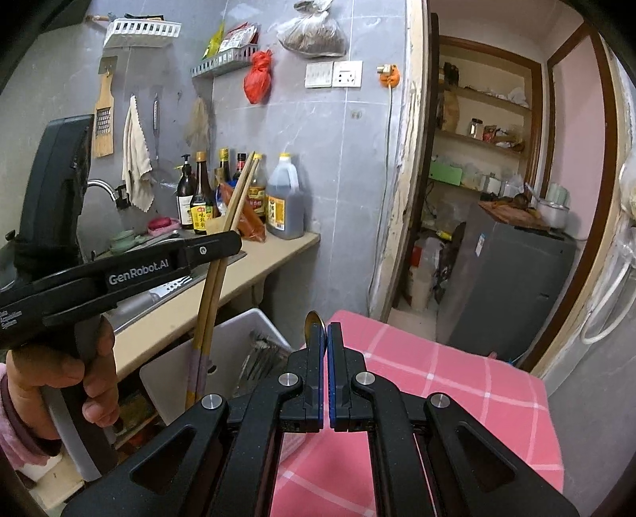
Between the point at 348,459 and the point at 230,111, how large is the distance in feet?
3.370

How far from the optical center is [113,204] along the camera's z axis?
0.563m

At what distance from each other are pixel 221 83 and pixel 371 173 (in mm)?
702

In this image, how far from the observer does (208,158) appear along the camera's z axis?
83.4 cm

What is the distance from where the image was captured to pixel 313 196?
0.729 meters

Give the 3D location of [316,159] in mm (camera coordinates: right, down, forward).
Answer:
(-10, -321, 674)

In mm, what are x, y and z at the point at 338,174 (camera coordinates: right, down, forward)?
(55, -268, 662)

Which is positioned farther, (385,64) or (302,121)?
(302,121)

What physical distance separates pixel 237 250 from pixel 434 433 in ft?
0.563

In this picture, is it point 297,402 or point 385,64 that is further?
point 385,64

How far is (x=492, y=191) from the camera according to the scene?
1.362 m

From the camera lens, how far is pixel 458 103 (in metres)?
1.314

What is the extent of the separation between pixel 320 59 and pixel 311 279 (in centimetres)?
73.0

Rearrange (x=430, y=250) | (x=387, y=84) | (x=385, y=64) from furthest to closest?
1. (x=430, y=250)
2. (x=387, y=84)
3. (x=385, y=64)

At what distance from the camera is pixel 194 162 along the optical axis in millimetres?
713

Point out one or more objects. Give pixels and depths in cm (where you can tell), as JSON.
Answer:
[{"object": "white bin", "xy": [258, 324], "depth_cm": 20.0}, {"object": "beige counter", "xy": [278, 255], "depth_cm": 63.4}, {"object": "chopsticks", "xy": [211, 306], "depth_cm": 16.9}, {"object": "spoon", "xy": [311, 319]}, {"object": "grey cabinet", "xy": [509, 286], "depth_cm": 83.0}, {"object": "pink checked cloth", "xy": [437, 382], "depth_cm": 29.8}]

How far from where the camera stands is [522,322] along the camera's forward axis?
847 mm

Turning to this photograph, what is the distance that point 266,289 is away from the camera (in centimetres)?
100.2
